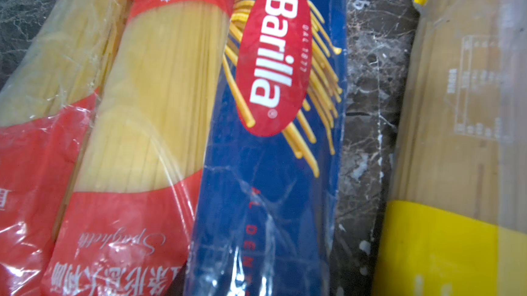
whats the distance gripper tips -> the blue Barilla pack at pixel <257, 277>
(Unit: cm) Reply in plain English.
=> The blue Barilla pack at pixel <257, 277> is 4.1 centimeters away.
